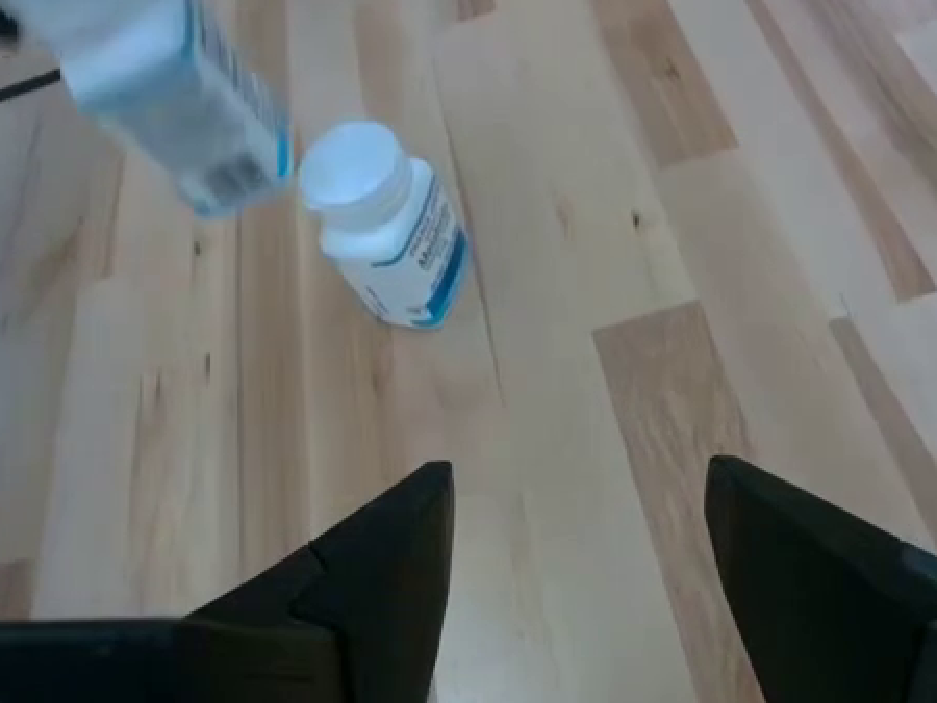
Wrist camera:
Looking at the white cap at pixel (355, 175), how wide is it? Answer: 1.5 inches.
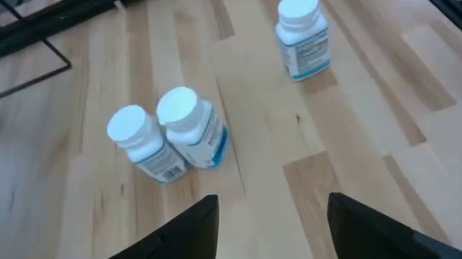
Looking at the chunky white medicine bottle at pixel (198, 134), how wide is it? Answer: 2.0 inches.
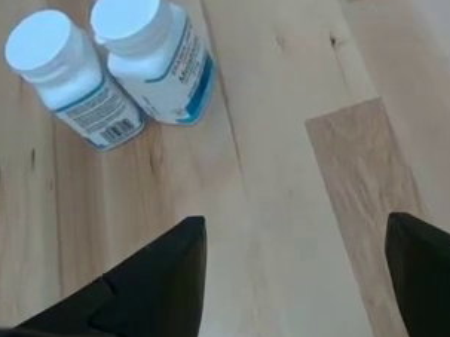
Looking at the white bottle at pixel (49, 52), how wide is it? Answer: 1.5 inches.
